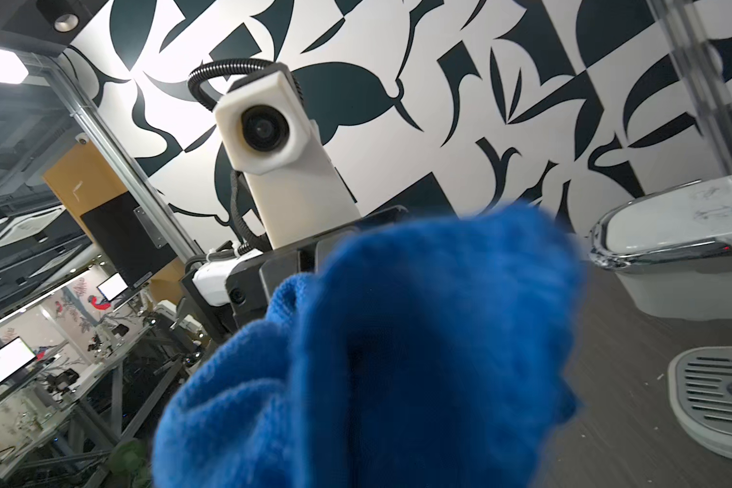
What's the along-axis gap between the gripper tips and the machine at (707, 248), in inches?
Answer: ~6.1 inches
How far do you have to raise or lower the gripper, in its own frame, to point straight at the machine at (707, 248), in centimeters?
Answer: down by 5.5 centimeters
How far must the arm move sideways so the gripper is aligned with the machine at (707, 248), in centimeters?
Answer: right by 29.5 centimeters
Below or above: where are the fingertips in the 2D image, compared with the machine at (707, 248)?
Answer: below
